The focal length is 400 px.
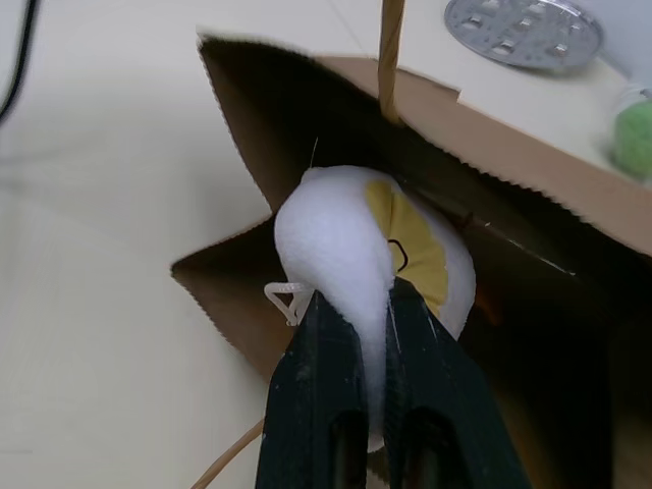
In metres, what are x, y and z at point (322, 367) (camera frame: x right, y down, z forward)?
(0.000, 0.019, 0.063)

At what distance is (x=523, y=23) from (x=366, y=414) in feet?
1.705

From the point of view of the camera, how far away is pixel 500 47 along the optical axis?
0.427 metres

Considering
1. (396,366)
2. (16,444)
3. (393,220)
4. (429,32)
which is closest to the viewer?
(396,366)

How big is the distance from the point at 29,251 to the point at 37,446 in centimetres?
10.0

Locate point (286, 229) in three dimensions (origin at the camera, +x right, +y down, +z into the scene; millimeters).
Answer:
(-7, -3, 88)

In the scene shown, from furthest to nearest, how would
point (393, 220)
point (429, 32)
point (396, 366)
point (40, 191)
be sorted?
1. point (429, 32)
2. point (40, 191)
3. point (393, 220)
4. point (396, 366)

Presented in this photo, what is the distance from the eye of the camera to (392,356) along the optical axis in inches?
2.60

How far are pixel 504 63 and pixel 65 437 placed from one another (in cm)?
48.4

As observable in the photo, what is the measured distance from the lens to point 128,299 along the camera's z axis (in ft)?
0.674

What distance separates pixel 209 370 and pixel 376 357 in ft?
0.470

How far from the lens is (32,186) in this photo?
232mm

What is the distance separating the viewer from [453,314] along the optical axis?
0.118 meters

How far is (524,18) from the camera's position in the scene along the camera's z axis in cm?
44.8

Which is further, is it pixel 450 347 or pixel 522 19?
pixel 522 19

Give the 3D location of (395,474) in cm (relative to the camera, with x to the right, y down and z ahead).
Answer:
(1.2, 3.7, 6.4)

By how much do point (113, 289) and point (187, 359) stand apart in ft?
0.182

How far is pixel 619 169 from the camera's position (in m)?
0.343

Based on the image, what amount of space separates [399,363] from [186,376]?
0.504 feet

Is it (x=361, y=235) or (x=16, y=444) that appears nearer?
(x=361, y=235)

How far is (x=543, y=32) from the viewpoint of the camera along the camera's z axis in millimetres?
439

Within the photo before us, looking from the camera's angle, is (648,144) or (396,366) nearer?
(396,366)

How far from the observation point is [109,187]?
24.3 centimetres
